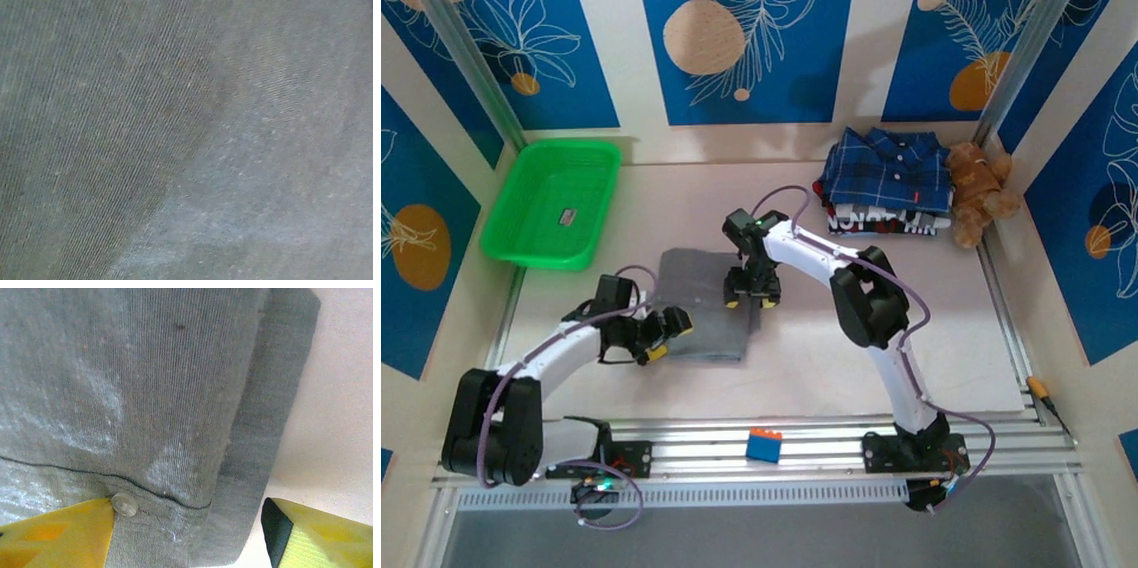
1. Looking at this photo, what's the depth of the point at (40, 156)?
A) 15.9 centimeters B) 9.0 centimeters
B
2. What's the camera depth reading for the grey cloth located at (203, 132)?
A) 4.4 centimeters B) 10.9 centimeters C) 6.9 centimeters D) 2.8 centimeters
B
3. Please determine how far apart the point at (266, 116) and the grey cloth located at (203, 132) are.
2.3 centimeters
